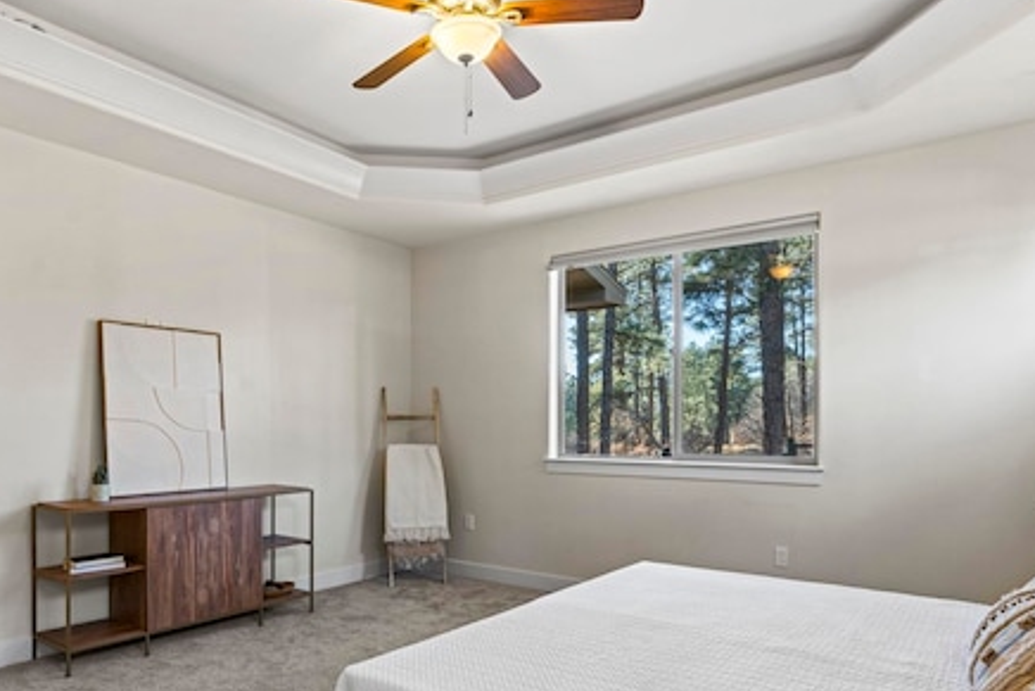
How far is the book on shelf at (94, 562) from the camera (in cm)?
366.2
